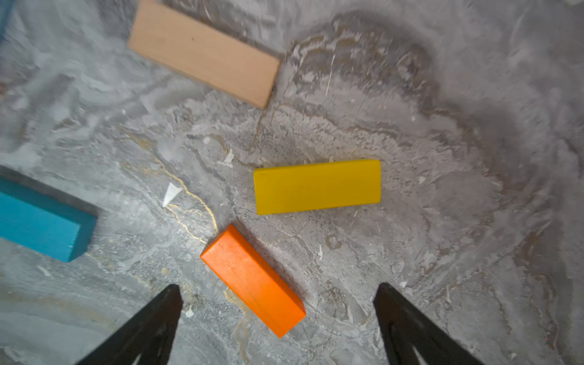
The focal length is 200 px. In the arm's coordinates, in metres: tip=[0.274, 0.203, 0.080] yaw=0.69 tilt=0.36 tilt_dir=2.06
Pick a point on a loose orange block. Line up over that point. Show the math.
Loose orange block: at (253, 280)
Where the gripper would land: (275, 236)
Gap right in the picture ≈ -0.017 m
Gap up in the picture ≈ -0.026 m
Picture right, in the arm's axes = (cos(yaw), sin(yaw)) = (cos(0.69), sin(0.69)) = (0.771, 0.637)
Picture up, in the arm's axes = (-sin(yaw), cos(yaw)) = (-0.637, 0.771)
Move = gap right × picture right + gap up × picture up = -0.017 × (0.771, 0.637) + (-0.026) × (-0.637, 0.771) = (0.003, -0.031) m
New position = tip + move = (0.274, 0.203) + (0.003, -0.031) = (0.277, 0.172) m
Distance to move = √(0.003² + (-0.031)²) = 0.031 m
Lined up already (within 0.02 m)? 0.031 ≥ 0.02, so no
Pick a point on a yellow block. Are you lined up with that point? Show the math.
Yellow block: at (318, 186)
Where the gripper would land: (275, 236)
Gap right in the picture ≈ 0.030 m
Gap up in the picture ≈ 0.040 m
Picture right, in the arm's axes = (cos(yaw), sin(yaw)) = (cos(0.69), sin(0.69)) = (0.771, 0.637)
Picture up, in the arm's axes = (-sin(yaw), cos(yaw)) = (-0.637, 0.771)
Move = gap right × picture right + gap up × picture up = 0.030 × (0.771, 0.637) + 0.040 × (-0.637, 0.771) = (-0.002, 0.050) m
New position = tip + move = (0.274, 0.203) + (-0.002, 0.050) = (0.272, 0.253) m
Distance to move = √((-0.002)² + 0.050²) = 0.050 m
Lined up (within 0.02 m)? 0.050 ≥ 0.02, so no
